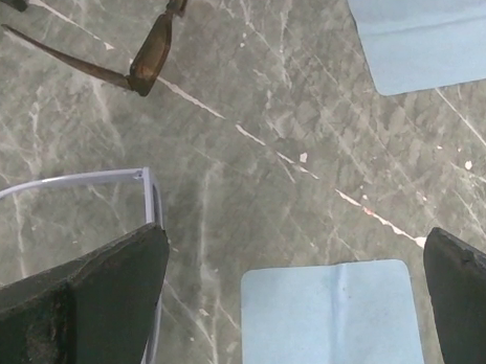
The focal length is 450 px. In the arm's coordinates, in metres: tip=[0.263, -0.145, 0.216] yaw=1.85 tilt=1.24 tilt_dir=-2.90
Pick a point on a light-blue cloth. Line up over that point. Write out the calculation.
Light-blue cloth: pixel (428, 29)
Going straight down, the gripper lands at: (280, 296)
Error right in the picture ≈ 0.133 m
Error up in the picture ≈ 0.249 m
Picture right, in the arm's axes = (cos(yaw), sin(yaw)) = (cos(1.85), sin(1.85)) = (-0.276, 0.961)
Picture up, in the arm's axes = (-sin(yaw), cos(yaw)) = (-0.961, -0.276)
Move = error right × picture right + error up × picture up = 0.133 × (-0.276, 0.961) + 0.249 × (-0.961, -0.276) = (-0.276, 0.059) m
New position = tip + move = (0.263, -0.145) + (-0.276, 0.059) = (-0.013, -0.086) m
Distance to move = √((-0.276)² + 0.059²) = 0.282 m
Lined up to begin with (within 0.02 m)? 0.282 ≥ 0.02, so no
